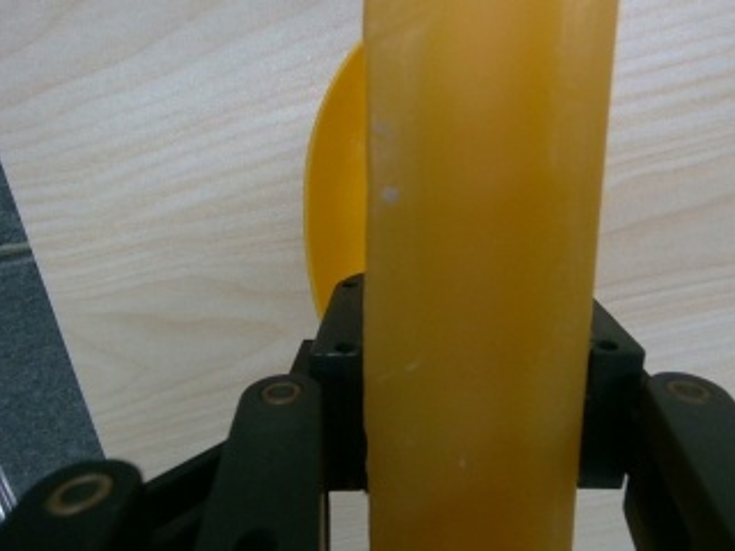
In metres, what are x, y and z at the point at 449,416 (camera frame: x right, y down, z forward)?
(0.011, 0.019, 0.065)

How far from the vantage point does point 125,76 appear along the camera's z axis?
0.188 meters

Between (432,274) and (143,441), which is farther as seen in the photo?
(143,441)

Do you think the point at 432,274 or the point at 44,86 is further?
the point at 44,86

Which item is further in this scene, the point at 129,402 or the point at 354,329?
the point at 129,402

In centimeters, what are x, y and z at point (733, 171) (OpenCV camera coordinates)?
(14.1, -4.0, 17.8)

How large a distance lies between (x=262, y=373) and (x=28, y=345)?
0.895 meters

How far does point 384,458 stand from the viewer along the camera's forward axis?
0.072m

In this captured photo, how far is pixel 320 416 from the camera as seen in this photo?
0.069 metres

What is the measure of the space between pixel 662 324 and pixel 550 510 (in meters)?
0.155

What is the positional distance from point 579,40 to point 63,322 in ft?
0.708

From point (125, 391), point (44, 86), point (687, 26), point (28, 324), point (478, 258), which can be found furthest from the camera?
point (28, 324)

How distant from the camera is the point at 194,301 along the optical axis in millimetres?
203

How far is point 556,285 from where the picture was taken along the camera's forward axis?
61 mm

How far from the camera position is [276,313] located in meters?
0.202

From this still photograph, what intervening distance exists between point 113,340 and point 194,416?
4.4 cm

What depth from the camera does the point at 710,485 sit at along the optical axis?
5.0cm

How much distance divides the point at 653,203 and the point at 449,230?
6.29 inches

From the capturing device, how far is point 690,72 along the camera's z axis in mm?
172

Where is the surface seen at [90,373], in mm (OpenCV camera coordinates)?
(-111, 40, 212)

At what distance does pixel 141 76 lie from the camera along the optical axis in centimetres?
18.8

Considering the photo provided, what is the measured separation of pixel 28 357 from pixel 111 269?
2.874ft

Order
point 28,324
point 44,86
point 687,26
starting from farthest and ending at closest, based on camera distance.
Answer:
point 28,324
point 44,86
point 687,26
